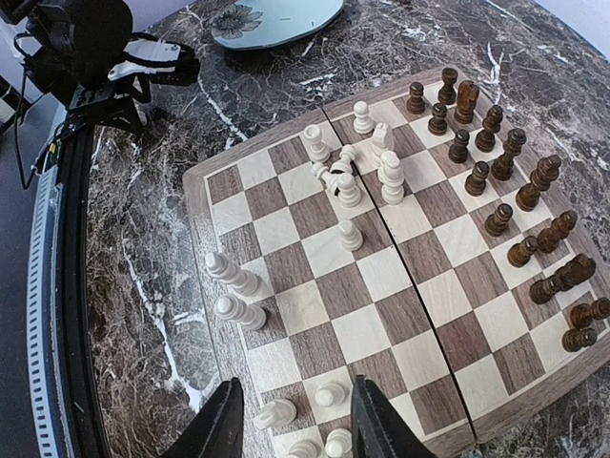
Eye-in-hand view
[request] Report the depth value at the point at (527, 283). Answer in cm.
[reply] 17.7cm
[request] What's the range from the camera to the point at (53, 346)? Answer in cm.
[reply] 27.9cm
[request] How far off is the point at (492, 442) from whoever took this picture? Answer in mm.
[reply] 162mm
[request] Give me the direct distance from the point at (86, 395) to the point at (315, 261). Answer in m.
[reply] 0.265m
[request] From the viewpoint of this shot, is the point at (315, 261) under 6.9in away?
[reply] No
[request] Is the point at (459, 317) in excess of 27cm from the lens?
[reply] No
